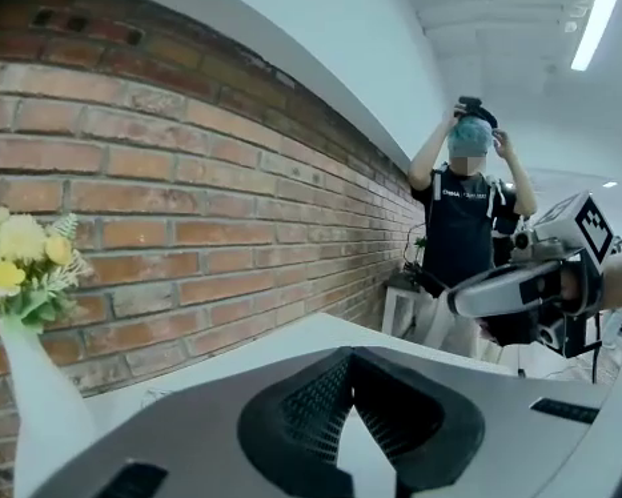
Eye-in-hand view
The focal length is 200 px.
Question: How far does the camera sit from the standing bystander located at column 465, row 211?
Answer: 0.659 m

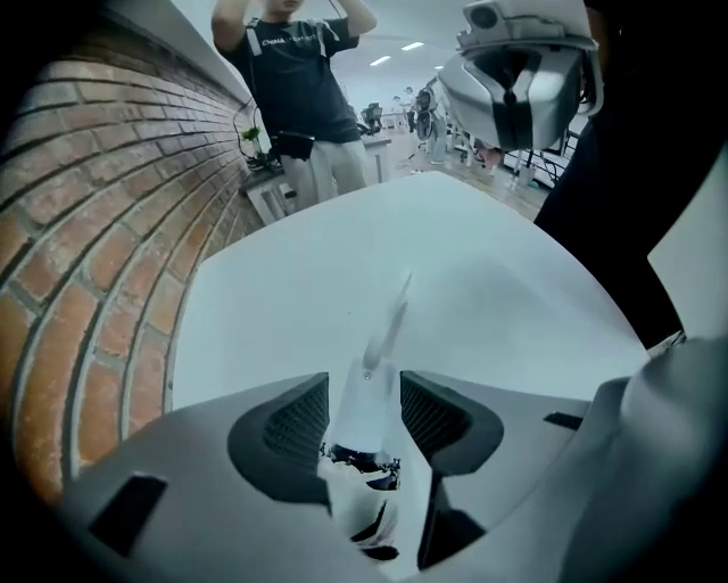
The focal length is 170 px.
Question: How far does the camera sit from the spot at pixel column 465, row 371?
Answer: 0.124 m

